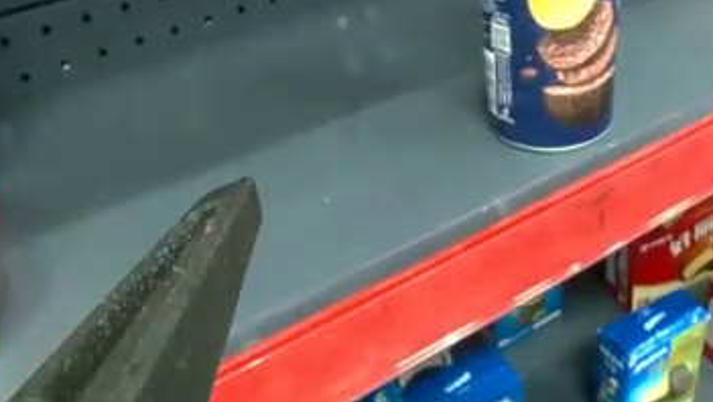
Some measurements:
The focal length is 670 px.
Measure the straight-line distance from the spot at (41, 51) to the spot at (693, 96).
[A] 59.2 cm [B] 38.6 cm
[B]
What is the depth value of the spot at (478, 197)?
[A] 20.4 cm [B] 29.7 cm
[B]
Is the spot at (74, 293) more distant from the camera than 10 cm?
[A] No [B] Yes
[B]
